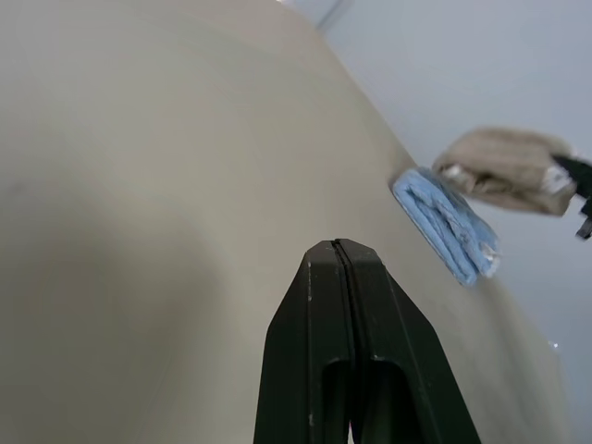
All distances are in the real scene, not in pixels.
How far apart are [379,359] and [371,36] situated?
89.9 centimetres

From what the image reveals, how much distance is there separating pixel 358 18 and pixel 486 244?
602 millimetres

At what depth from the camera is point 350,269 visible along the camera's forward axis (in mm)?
75

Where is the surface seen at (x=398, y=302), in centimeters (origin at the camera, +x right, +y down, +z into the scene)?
(1.9, 1.5, 6.8)

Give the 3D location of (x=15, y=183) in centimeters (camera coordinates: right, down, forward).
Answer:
(-11.4, -1.7, 14.6)

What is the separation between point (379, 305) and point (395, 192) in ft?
1.516

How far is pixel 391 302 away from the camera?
0.068 metres

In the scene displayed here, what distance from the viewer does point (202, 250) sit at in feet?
0.621

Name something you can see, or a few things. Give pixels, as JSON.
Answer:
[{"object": "towel", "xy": [503, 166]}]

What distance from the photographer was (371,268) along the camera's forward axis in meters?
0.075

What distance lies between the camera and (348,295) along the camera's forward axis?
70 mm

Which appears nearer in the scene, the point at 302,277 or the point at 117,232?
the point at 302,277

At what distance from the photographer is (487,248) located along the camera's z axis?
0.500m

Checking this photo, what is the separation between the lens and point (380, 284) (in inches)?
2.81

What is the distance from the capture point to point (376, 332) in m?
0.062

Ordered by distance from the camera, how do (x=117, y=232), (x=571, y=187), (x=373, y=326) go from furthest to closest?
(x=571, y=187) > (x=117, y=232) > (x=373, y=326)

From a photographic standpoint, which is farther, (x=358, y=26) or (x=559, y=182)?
(x=358, y=26)

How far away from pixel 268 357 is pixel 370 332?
0.018 meters
